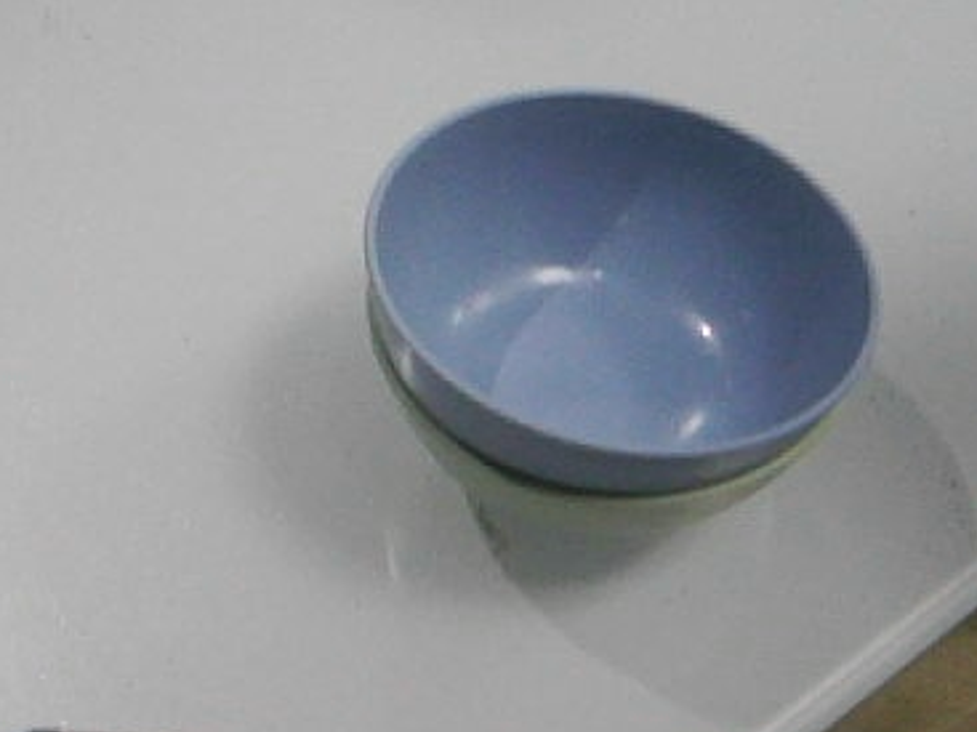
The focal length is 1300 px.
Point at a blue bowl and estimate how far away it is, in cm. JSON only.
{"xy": [624, 302], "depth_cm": 39.4}
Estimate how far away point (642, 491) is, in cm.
31.4
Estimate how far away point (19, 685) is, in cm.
35.7
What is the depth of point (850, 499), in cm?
38.1
